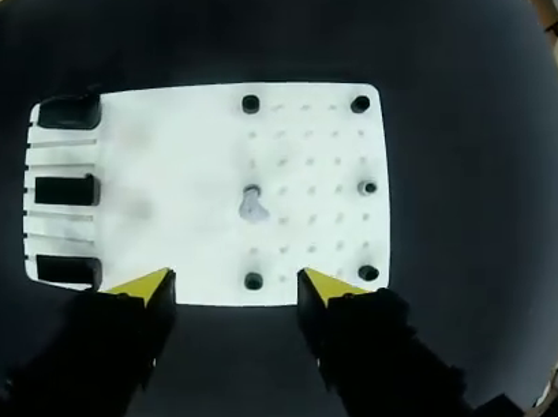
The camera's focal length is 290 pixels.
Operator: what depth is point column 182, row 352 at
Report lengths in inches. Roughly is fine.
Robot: approximately 8 inches
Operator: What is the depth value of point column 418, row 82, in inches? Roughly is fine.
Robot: approximately 8 inches
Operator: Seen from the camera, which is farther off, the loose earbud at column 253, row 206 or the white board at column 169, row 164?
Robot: the white board
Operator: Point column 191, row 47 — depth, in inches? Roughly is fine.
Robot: approximately 8 inches
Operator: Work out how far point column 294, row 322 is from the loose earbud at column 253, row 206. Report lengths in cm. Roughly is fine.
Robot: approximately 10 centimeters
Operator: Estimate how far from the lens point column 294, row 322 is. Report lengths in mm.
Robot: approximately 203 millimeters
